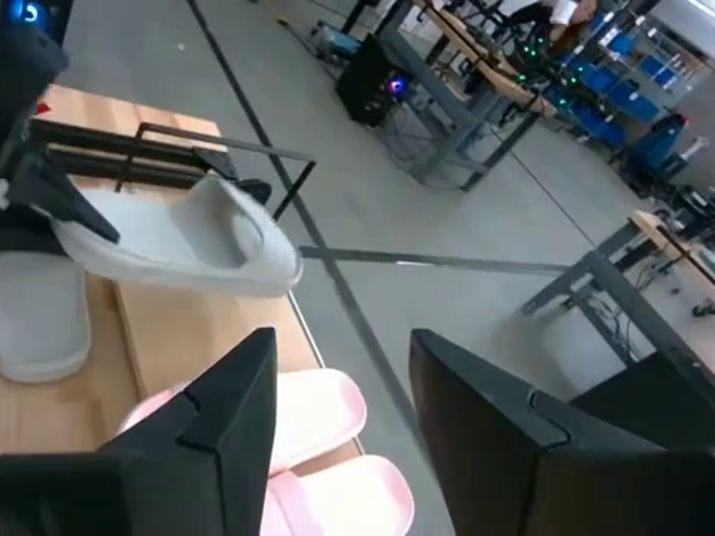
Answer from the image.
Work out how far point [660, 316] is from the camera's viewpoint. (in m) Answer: 2.524
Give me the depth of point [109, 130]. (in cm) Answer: 64.2
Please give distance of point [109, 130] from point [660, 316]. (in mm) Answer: 2652
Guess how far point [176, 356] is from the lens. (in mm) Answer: 438
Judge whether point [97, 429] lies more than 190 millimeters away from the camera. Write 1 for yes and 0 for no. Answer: 1
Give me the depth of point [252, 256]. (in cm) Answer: 39.3
